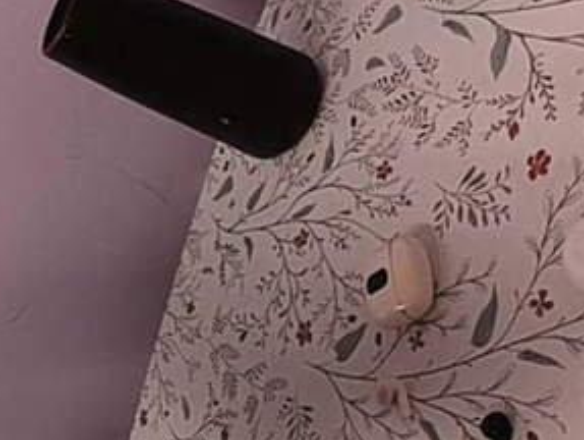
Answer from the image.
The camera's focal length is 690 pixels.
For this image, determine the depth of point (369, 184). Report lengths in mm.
479 mm
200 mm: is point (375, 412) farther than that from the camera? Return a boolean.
true
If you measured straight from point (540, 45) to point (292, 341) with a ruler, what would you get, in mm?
266 mm
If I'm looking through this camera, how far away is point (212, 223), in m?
0.649 m
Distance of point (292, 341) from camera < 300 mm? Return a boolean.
false
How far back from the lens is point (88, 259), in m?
0.706 m
